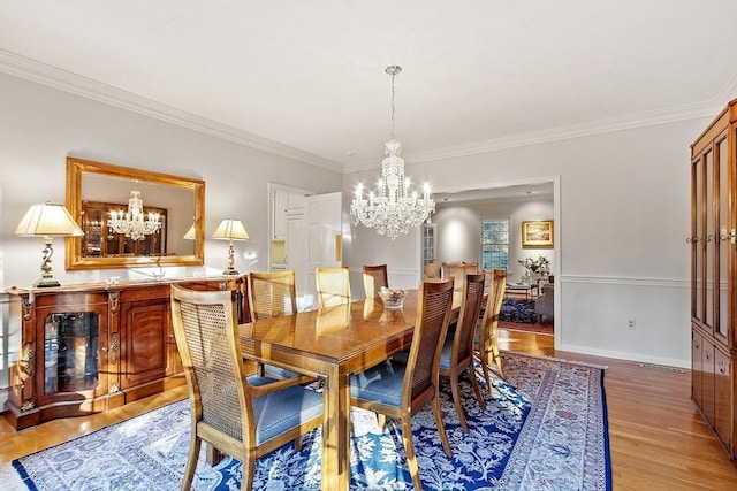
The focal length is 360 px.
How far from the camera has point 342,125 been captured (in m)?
4.24

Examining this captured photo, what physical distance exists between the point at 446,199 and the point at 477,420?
743 centimetres

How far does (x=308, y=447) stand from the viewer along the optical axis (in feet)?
7.20

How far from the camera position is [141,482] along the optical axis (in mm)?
1887

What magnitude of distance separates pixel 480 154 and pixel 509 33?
261 centimetres

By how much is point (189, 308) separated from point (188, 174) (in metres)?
2.78

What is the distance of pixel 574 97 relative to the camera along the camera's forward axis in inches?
136

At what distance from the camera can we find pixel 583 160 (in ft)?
14.0

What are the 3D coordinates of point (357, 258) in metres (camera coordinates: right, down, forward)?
(-0.19, 0.21, 6.12)

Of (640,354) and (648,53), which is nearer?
(648,53)

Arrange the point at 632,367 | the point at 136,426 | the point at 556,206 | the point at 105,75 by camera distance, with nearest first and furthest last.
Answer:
the point at 136,426 < the point at 105,75 < the point at 632,367 < the point at 556,206

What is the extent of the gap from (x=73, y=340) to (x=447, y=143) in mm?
4509

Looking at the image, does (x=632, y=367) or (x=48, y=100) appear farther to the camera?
(x=632, y=367)

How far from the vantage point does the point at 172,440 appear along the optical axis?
2293 millimetres

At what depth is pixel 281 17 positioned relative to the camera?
227 centimetres

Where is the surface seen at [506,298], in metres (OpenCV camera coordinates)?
(3.13, 1.20, 8.22)

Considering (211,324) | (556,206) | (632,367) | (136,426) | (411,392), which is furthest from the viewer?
(556,206)

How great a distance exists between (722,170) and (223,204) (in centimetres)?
438

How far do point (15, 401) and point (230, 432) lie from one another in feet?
7.01

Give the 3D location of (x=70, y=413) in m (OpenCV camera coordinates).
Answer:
(-2.18, 1.23, 2.65)

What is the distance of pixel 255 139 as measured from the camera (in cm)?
457

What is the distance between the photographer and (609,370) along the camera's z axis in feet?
11.8
